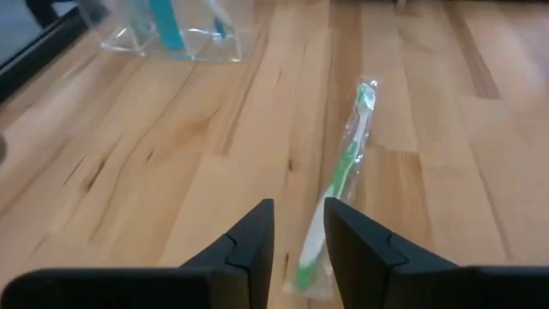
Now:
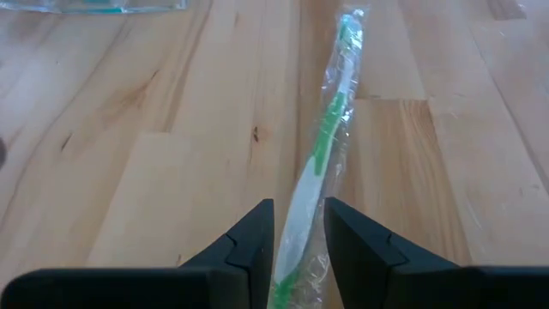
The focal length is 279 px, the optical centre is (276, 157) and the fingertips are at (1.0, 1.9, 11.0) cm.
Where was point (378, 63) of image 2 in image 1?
[385, 123]
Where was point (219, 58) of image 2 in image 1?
[265, 104]
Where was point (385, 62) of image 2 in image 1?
[390, 122]
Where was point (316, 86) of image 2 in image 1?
[338, 134]
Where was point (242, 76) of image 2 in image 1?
[282, 120]
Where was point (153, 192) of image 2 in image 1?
[213, 199]
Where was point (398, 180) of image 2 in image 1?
[391, 209]
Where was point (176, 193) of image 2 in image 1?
[230, 202]
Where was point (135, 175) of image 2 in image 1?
[201, 185]
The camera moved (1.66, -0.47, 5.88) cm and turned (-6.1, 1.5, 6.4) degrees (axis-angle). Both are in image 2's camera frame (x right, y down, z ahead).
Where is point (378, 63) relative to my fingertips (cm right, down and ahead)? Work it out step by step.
Match in image 1: (385, 123)
Lens distortion: small
Without the rotation = (385, 123) rotated by (6.1, -1.5, -6.4) degrees = (373, 81)
Disparity in y = 81 - 63 = 18 px
Pixels from centre = 81 - 157 = -76 px
Depth = (focal length * move down - pixels from centre * move ahead) / disparity = (279 * (-0.47) - (-76) * 5.88) / 18 = (-131.13 - (-446.88)) / 18 = 315.75 / 18 = 17.5 cm
Right of the camera = (x - centre x) * depth / focal length = (378 - 276) * 17.5 / 279 = 6.4 cm
Down from the camera = (y - centre y) * depth / focal length = (63 - 157) * 17.5 / 279 = -5.9 cm
Offset = (right, down, depth) - fingertips = (6.4, -5.9, 17.5) - (1.0, 1.9, 11.0) = (5.4, -7.8, 6.5) cm
Between the fingers? no
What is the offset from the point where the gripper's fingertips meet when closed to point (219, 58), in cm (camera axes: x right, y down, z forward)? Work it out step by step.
Match in image 1: (265, 104)
Lens distortion: small
Without the rotation = (265, 104) rotated by (6.1, -1.5, -6.4) degrees = (250, 74)
Disparity in x = 250 - 219 = 31 px
Pixels from centre = 250 - 276 = -26 px
Depth = (focal length * move right - pixels from centre * move ahead) / disparity = (279 * 1.66 - (-26) * 5.88) / 31 = (463.14 - (-152.88)) / 31 = 616.02 / 31 = 19.9 cm
Right of the camera = (x - centre x) * depth / focal length = (219 - 276) * 19.9 / 279 = -4.1 cm
Down from the camera = (y - centre y) * depth / focal length = (58 - 157) * 19.9 / 279 = -7.1 cm
Offset = (right, down, depth) - fingertips = (-4.1, -7.1, 19.9) - (1.0, 1.9, 11.0) = (-5.1, -9.0, 8.9) cm
Between the fingers? no
